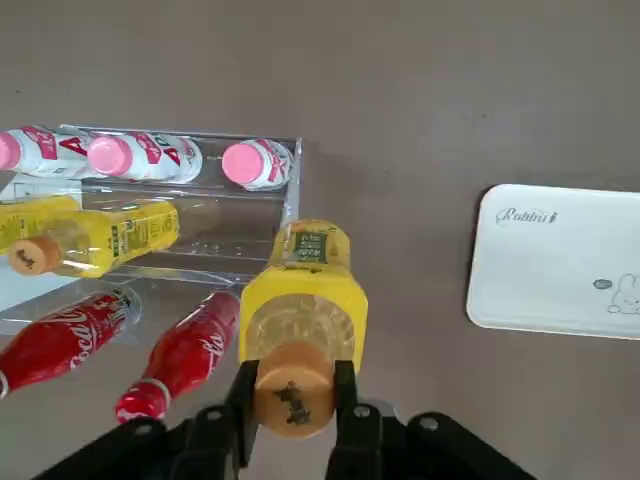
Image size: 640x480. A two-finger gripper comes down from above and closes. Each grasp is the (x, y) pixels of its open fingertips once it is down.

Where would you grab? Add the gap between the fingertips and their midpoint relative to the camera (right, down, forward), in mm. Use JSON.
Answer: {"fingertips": [[252, 194], [261, 134]], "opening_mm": 64, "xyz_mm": [-69, -82, 411]}

